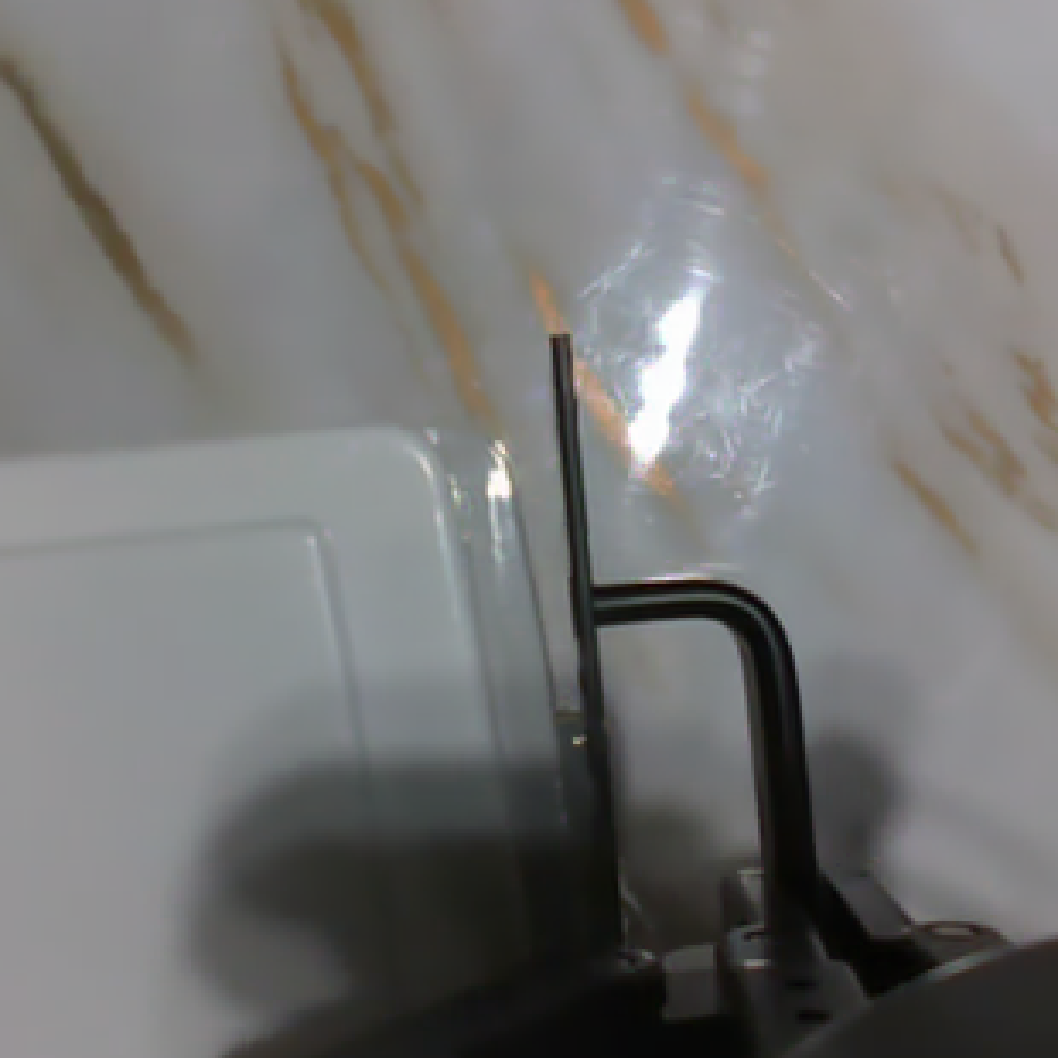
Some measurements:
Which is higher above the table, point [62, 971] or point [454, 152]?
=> It's point [62, 971].
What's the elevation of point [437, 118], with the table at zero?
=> It's 0.000 m up.
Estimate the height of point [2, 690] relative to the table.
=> It's 0.199 m up.
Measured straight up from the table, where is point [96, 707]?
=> It's 0.199 m up.
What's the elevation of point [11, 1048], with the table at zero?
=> It's 0.200 m up.
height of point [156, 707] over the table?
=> It's 0.199 m up.
